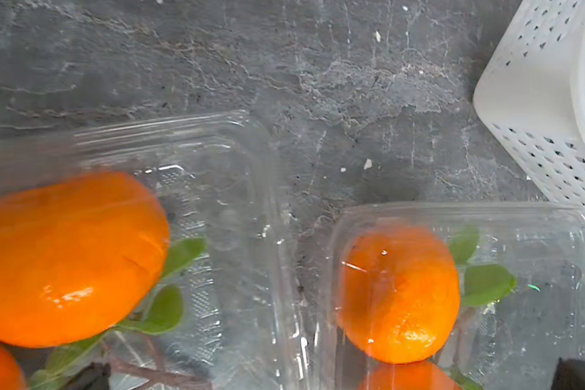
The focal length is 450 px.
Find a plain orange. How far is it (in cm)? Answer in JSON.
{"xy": [62, 255], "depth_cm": 14.2}
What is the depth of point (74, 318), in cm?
14.2
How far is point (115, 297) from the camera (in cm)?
14.7
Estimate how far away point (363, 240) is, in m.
0.223
